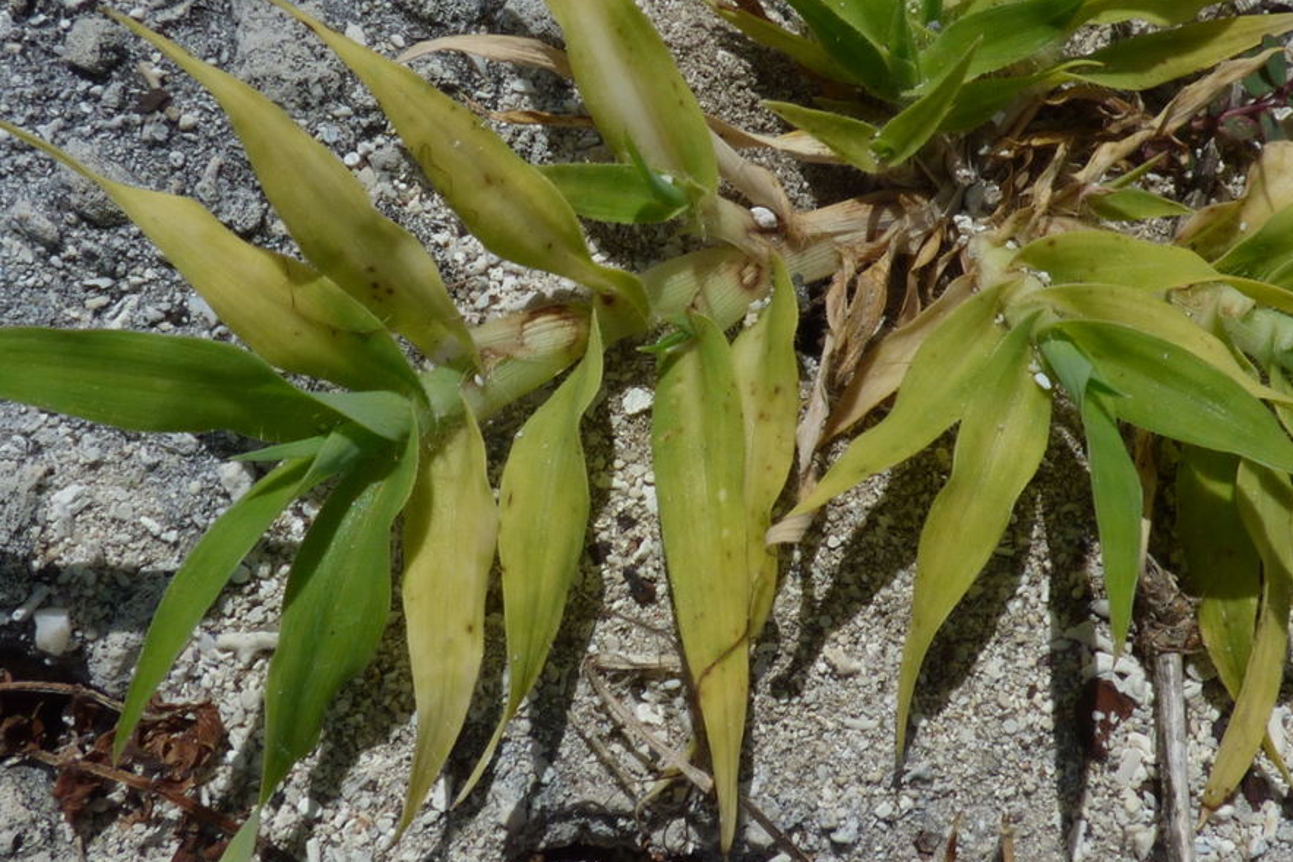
How much jaw opening does the broad green leaf at 705,539 require? (Unit: metres) Round it. Return JSON.
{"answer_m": 0.01}
How big is the broad green leaf at 705,539 along its longest side? (Unit: metres) Round it. Return JSON.
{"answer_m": 0.06}
